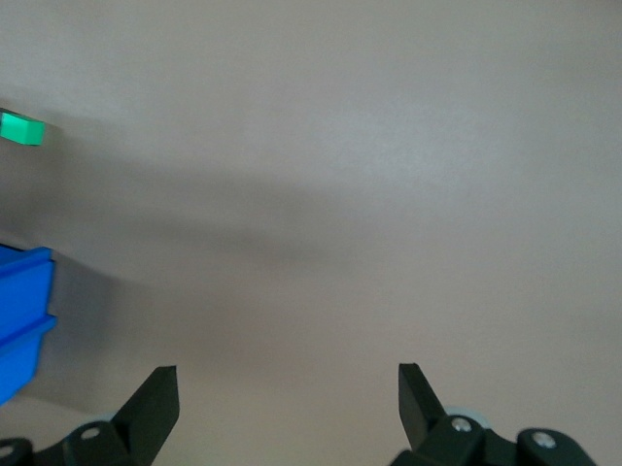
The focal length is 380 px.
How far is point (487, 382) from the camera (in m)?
0.605
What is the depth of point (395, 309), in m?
0.592
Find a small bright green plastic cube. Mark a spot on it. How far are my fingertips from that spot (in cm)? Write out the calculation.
Where the fingertips would meet: pixel (288, 371), depth: about 16.4 cm
Small bright green plastic cube: pixel (24, 130), depth: about 54.0 cm
Forward = object depth - fingertip depth = 54.0 - 16.4 = 37.6 cm
Right of the fingertips: about -40.7 cm
Down from the fingertips: about -21.1 cm
Straight-line distance = sqrt(forward^2 + right^2 + down^2) = sqrt(37.6^2 + (-40.7)^2 + (-21.1)^2) = 59.3 cm
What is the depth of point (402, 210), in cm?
56.2
